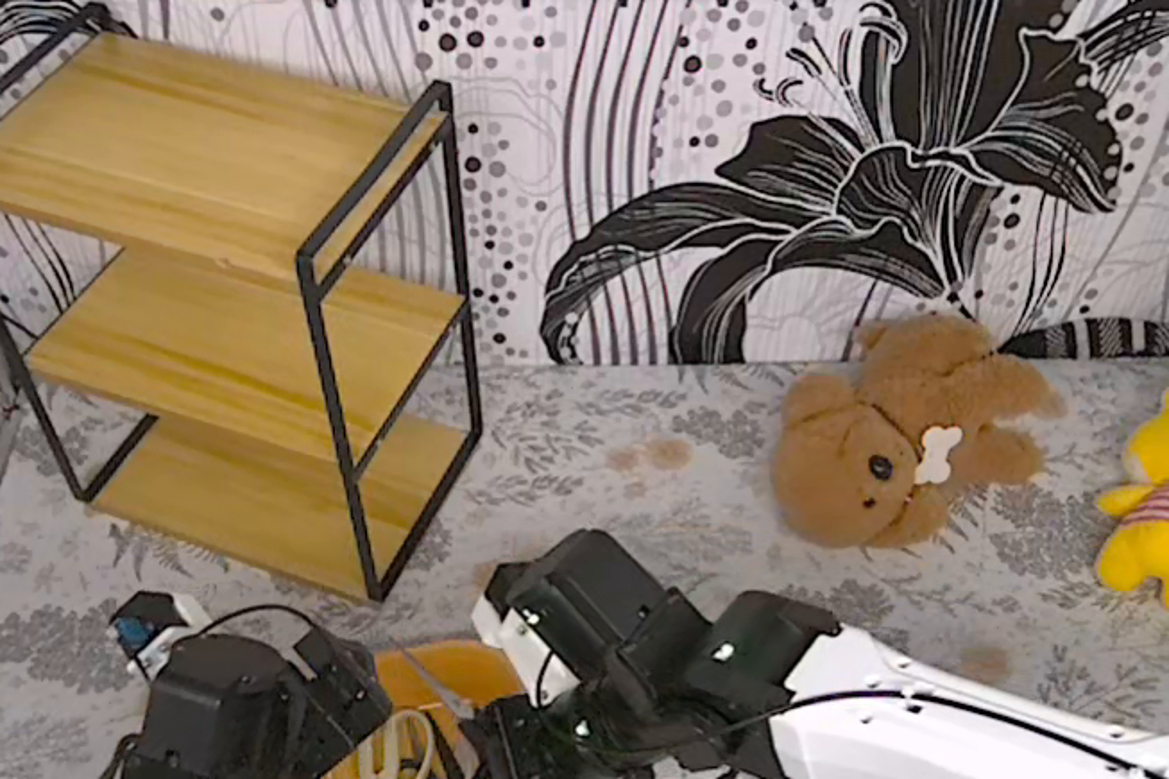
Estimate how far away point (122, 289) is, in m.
1.07
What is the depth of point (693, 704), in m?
0.61
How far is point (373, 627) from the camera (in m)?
1.06
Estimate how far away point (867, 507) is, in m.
1.06
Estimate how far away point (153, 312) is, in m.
1.05
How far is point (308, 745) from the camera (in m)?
0.74
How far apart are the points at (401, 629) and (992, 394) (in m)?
0.52
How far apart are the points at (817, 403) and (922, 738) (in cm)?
57.1
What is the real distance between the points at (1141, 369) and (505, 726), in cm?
81.4
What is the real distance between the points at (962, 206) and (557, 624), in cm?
67.7
